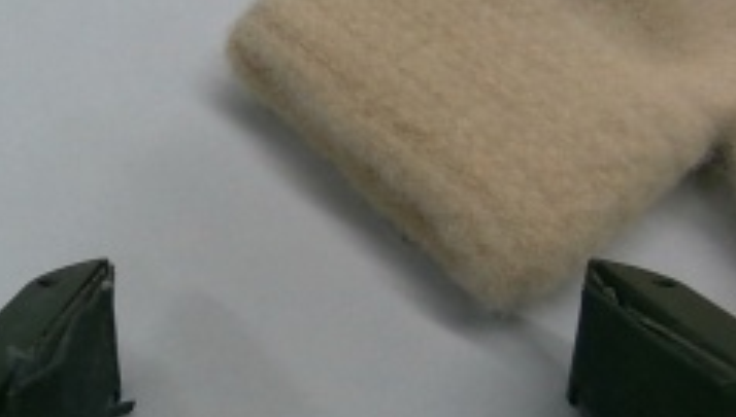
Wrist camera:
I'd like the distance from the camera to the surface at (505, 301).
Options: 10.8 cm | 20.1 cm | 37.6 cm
10.8 cm
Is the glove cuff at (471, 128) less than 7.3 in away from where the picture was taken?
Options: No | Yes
Yes
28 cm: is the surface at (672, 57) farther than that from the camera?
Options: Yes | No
No
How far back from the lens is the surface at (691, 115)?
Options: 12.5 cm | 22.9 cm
12.5 cm
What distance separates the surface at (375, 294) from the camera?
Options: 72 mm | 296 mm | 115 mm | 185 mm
115 mm
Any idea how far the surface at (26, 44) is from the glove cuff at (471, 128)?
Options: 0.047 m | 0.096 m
0.096 m
